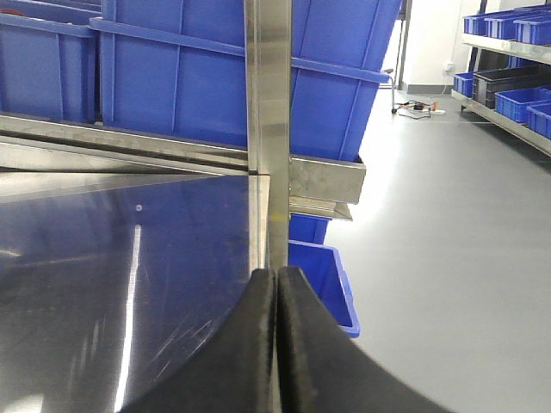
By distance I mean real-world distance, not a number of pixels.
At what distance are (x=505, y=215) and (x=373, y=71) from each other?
6.539ft

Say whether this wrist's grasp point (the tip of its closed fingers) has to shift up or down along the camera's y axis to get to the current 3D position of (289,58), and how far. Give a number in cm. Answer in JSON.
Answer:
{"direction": "up", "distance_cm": 21.7}

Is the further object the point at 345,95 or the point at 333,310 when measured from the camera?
the point at 333,310

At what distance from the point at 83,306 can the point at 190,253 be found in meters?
0.12

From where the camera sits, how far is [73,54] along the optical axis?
684mm

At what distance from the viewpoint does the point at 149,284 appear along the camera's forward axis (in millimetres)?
399

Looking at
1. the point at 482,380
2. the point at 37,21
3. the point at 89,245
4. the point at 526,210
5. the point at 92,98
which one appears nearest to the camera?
the point at 89,245

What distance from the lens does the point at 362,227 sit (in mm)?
2185

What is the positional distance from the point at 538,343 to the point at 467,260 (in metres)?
0.52

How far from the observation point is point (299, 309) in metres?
0.09

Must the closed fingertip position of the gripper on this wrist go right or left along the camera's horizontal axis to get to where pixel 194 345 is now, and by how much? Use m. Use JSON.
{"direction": "left", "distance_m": 0.061}

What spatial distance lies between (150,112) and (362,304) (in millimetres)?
1194

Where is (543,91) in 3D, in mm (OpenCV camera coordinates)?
(2128, -801, 3384)

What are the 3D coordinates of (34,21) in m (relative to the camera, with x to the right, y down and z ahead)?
(-0.361, -0.259, 0.651)

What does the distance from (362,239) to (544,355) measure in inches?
34.31

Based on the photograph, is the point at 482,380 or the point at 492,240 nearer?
the point at 482,380

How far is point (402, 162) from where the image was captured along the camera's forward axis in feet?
10.16

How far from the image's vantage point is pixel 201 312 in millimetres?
363

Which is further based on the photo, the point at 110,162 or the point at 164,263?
the point at 110,162

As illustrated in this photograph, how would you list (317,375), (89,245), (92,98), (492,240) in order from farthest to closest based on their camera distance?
(492,240), (92,98), (89,245), (317,375)

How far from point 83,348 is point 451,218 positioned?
2.25 meters

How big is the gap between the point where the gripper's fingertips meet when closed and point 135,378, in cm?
22.5

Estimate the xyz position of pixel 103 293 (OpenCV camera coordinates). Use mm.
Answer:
(-152, 90, 385)

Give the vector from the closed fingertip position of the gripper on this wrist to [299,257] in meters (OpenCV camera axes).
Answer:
(0.077, 0.167, 1.172)

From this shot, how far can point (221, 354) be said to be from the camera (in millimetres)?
75

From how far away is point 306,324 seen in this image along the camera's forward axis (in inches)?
3.40

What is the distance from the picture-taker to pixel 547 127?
2841 millimetres
